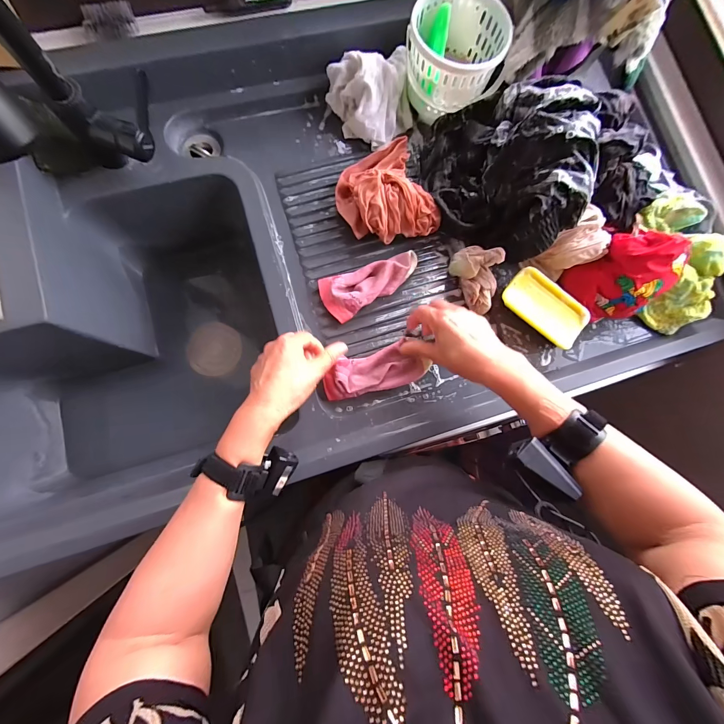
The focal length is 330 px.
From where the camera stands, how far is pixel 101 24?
17.34 inches

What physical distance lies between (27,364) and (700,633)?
0.787m

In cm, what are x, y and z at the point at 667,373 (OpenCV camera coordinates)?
(83.6, 3.0, 90.3)

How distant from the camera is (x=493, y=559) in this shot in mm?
222

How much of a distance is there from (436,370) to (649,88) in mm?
590

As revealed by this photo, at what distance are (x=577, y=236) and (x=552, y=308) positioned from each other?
98 millimetres

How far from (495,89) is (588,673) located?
25.41 inches

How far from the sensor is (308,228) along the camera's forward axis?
497mm

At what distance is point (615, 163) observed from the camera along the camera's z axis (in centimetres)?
41.0

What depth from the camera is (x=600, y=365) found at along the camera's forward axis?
496mm

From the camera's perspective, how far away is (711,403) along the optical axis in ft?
2.208

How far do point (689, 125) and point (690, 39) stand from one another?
0.131 metres

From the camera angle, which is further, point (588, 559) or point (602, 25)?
point (602, 25)

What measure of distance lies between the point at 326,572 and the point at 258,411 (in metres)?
0.168

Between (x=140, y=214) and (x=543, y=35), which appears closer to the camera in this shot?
(x=543, y=35)

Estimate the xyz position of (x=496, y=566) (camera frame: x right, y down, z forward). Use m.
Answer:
(0.088, 0.135, 0.217)

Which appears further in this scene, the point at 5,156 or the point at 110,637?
the point at 110,637

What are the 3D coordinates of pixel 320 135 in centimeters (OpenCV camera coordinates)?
(-6.6, -36.0, 52.4)

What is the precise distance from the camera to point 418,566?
212 mm

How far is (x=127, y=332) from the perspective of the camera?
0.525 m

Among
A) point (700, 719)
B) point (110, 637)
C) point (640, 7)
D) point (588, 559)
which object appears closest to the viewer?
point (700, 719)

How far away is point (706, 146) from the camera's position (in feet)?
1.702

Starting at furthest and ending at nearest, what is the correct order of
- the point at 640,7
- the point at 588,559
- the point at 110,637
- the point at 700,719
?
the point at 640,7 → the point at 110,637 → the point at 588,559 → the point at 700,719
